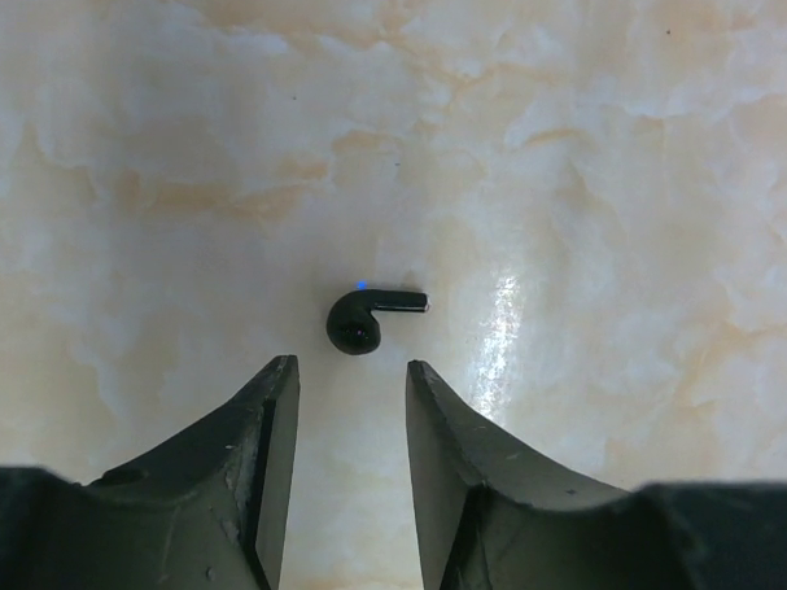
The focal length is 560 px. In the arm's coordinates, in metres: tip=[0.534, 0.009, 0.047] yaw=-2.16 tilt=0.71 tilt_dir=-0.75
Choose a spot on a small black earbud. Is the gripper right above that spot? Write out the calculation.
Small black earbud: pixel (352, 324)
Spot straight below the gripper: (338, 355)
Error right in the picture ~ 0.004 m
Error up in the picture ~ 0.010 m
Picture right, in the arm's axes = (cos(yaw), sin(yaw)) = (cos(-2.16), sin(-2.16)) = (-0.556, -0.831)
Picture up, in the arm's axes = (-sin(yaw), cos(yaw)) = (0.831, -0.556)
Move = error right * picture right + error up * picture up = 0.004 * (-0.556, -0.831) + 0.010 * (0.831, -0.556) = (0.006, -0.009) m
Target = tip + move = (0.534, 0.009) + (0.006, -0.009) = (0.540, 0.000) m
Length of the move = sqrt(0.006**2 + (-0.009)**2) = 0.011 m
Lined up (within 0.02 m)? 0.011 < 0.02, so yes
